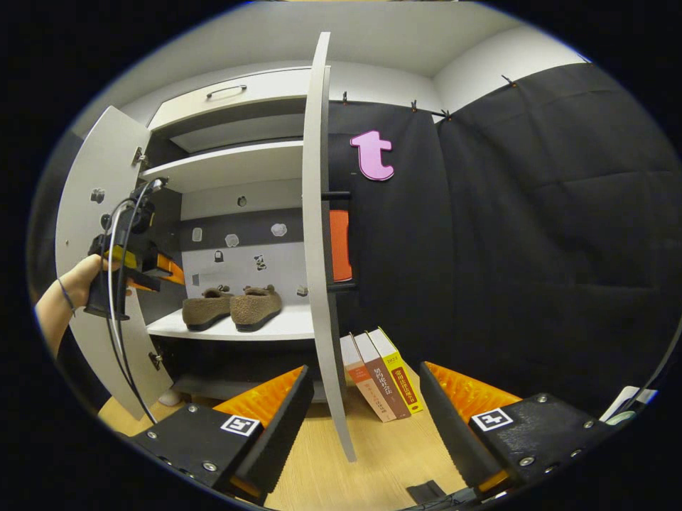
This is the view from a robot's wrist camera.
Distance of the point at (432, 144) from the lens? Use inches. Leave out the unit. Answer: 37.3
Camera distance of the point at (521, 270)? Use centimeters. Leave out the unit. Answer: 66.3
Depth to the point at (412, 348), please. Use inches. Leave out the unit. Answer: 36.3
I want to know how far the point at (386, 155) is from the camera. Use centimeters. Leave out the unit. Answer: 91.1
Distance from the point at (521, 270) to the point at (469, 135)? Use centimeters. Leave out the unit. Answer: 77.1
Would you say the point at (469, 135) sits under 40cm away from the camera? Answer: no
